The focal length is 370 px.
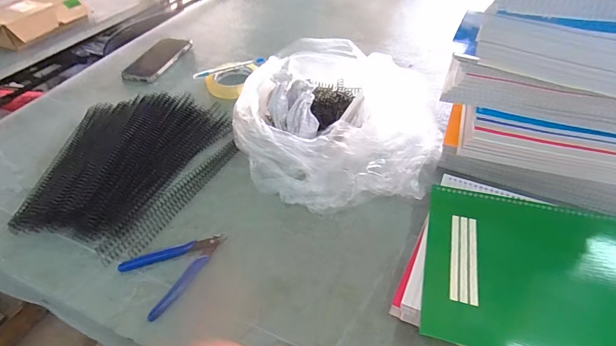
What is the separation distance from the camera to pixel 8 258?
467 mm

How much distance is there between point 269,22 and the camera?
1.00 metres

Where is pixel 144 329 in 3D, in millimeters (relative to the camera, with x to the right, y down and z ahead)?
(-173, 166, 394)

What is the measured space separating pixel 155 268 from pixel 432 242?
325mm

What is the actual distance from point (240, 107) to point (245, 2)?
2.304 feet

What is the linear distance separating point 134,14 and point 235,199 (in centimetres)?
133.6

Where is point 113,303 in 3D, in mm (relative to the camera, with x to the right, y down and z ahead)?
(-215, 145, 411)

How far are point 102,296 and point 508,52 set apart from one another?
21.32 inches

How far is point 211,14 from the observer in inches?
40.65

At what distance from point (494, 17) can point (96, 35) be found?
1.48 metres

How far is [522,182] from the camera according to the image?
20.90 inches

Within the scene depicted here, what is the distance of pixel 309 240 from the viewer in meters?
0.47

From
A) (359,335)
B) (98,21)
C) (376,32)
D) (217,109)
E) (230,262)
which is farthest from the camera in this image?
(98,21)

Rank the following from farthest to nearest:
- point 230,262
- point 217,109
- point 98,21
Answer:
point 98,21 > point 217,109 > point 230,262

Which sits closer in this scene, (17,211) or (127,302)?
(127,302)

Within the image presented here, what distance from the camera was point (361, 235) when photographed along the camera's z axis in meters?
0.48

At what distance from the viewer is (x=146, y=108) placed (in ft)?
2.10

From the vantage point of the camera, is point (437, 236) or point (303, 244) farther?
point (303, 244)

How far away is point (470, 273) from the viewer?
38.7 cm

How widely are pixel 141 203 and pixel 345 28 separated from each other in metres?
0.71

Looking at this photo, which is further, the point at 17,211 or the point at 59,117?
the point at 59,117

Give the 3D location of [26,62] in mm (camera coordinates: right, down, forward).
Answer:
(-899, -352, 1187)

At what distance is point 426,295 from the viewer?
371 mm
